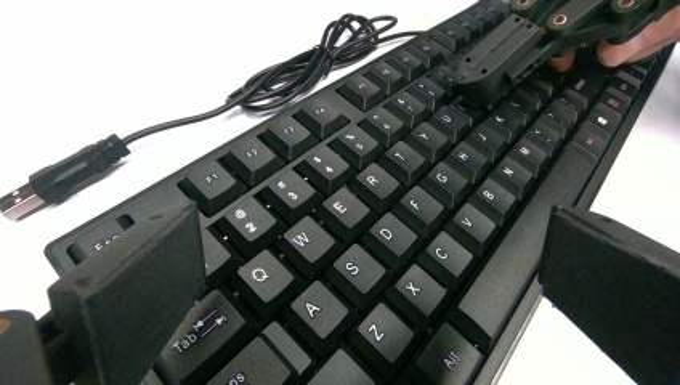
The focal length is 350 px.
Q: Tell me the distance from the viewpoint to point (105, 133). A rough figure will do. Tell me briefly.
A: Judging by eye, point (105, 133) is 158 millimetres from the camera.
Q: How far do you reckon the USB plug @ (20, 199) is from point (105, 133)? A rough figure will do. Use a full sentence.
A: The 3D distance between the USB plug @ (20, 199) and point (105, 133) comes to 44 millimetres.
Q: Tell me how far it is between point (445, 177) and point (44, 24). A rough figure will do. Use a full sentence.
A: The real-world distance between point (445, 177) and point (44, 24) is approximately 234 millimetres.
Q: Estimate the depth separation of the USB plug @ (20, 199) relative to point (23, 342). A rough figure will do. Use a full sentence.
A: The depth of the USB plug @ (20, 199) exceeds that of point (23, 342) by 81 millimetres.
Q: Estimate how far from the lens point (522, 194) is. A rough figure will do. Use a full sentence.
A: Seen from the camera, point (522, 194) lies at a depth of 150 millimetres.
Q: How far is point (44, 24) from me, looking through this camera? A rough figure will do. Tell me briefly.
A: The camera sees point (44, 24) at a depth of 196 millimetres.
Q: Point (210, 209) or point (445, 177): which one is farther away from the camera? Use a full sentence.
A: From the camera's viewpoint, the farther of point (210, 209) and point (445, 177) is point (445, 177).
Q: How far off is point (113, 344) from whoever took this picture? A rough figure will do. Tell me briefly.
A: Point (113, 344) has a depth from the camera of 57 millimetres.
